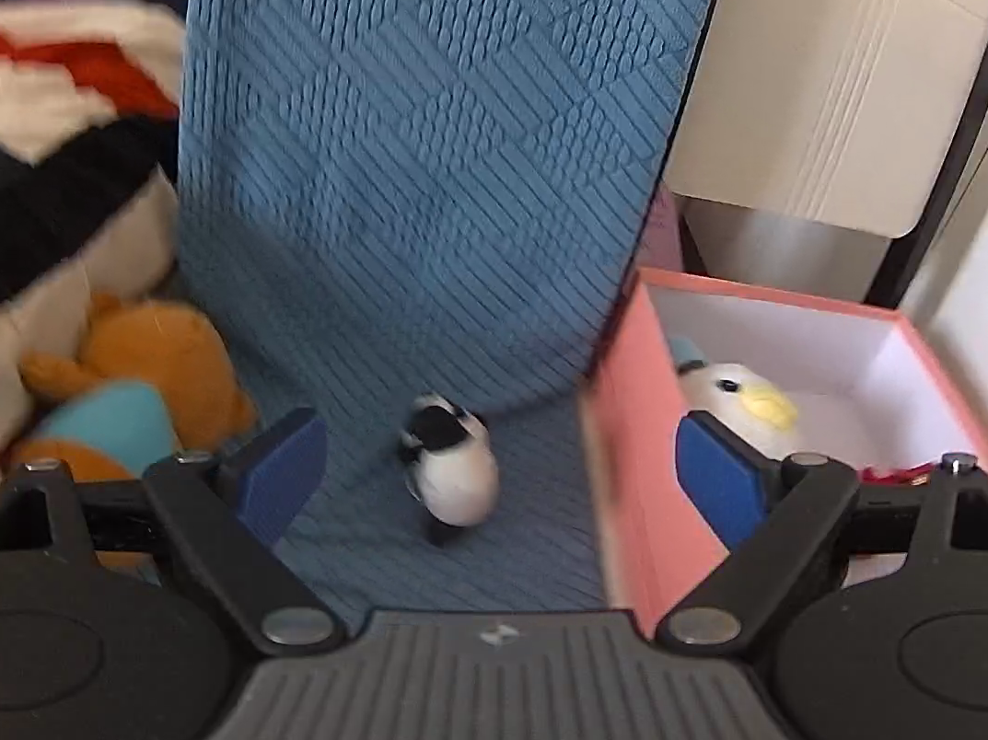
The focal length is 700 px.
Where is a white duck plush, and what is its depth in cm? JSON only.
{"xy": [448, 461], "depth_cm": 44.8}
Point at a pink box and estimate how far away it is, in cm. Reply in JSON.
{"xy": [873, 395], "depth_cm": 67.1}
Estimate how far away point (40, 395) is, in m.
0.354
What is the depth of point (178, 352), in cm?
42.4
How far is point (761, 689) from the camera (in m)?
0.051
